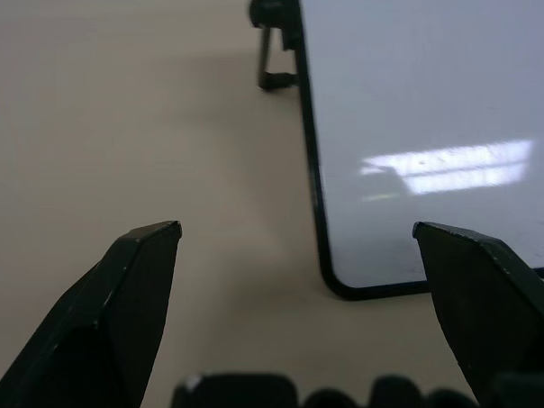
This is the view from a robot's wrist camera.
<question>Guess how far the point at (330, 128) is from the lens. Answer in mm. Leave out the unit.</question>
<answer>139</answer>
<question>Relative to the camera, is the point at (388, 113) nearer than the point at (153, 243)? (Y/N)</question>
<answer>N</answer>
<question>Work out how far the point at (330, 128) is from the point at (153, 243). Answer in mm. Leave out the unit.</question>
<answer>86</answer>
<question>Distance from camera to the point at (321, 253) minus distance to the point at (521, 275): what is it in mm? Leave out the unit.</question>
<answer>57</answer>
